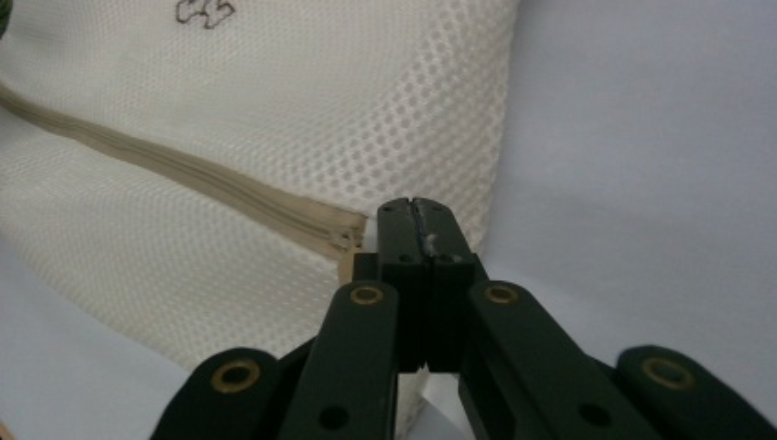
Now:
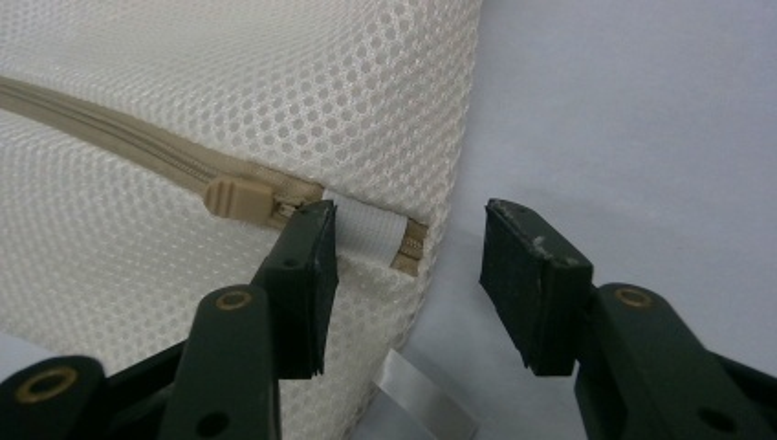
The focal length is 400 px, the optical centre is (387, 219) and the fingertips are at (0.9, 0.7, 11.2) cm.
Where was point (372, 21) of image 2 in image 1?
[406, 69]
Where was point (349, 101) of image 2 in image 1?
[387, 140]
